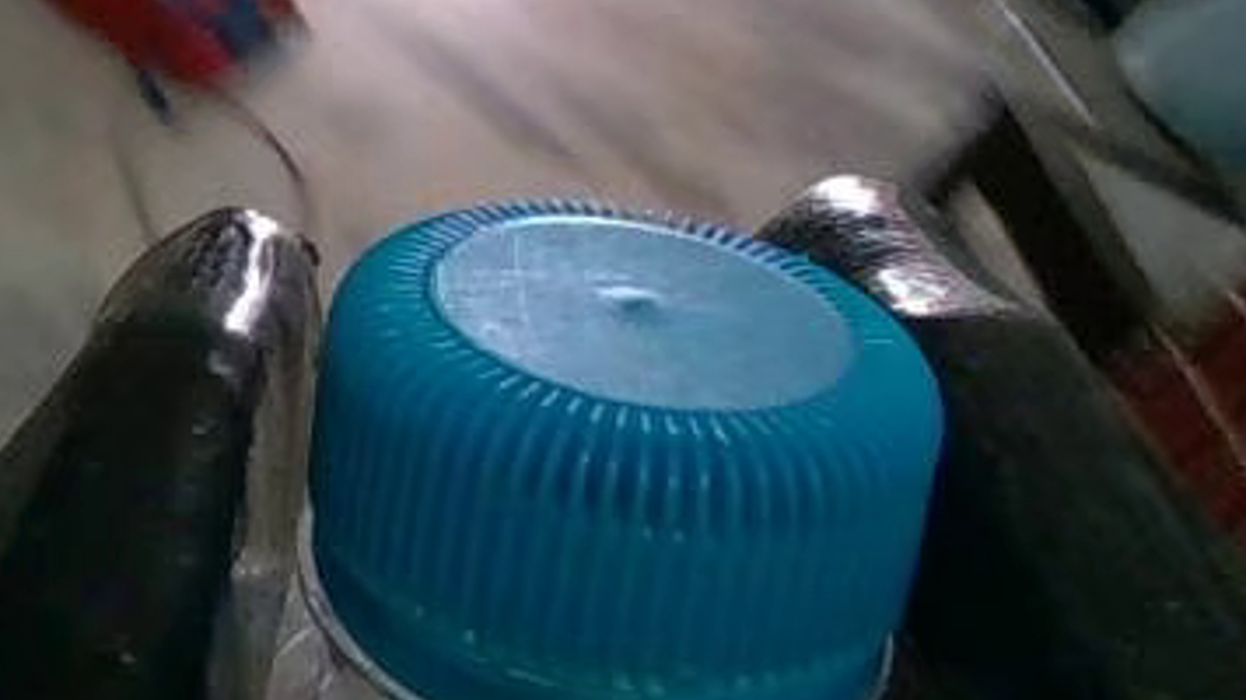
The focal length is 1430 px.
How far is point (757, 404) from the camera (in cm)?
6.3
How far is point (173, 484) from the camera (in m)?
0.06
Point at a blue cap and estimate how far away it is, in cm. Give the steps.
Pixel: (621, 470)
Edge pixels: (318, 439), (913, 547)
Span in pixels = sqrt((913 - 318)^2 + (547 - 439)^2) = 605 px
True span: about 2.8 cm
Distance = focal length * true span / span in pixels = 1430 * 2.8 / 605 = 6.6 cm
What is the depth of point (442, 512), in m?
0.06
